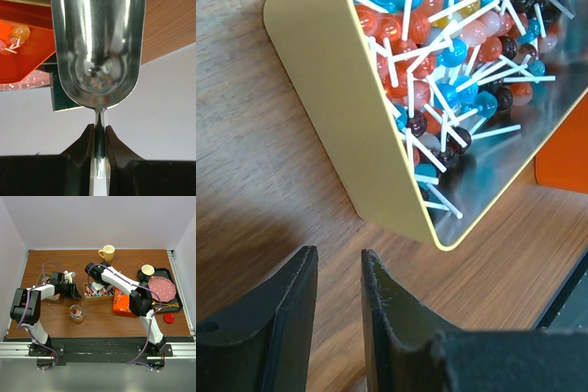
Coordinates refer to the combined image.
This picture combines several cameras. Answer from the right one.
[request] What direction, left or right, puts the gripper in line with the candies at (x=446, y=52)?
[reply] Right.
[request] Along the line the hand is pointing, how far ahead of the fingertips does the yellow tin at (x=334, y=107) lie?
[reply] I'd say 31 mm.
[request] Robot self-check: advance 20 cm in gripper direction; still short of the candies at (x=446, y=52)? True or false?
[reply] false
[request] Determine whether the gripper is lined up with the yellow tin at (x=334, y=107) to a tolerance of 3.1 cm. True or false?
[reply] false
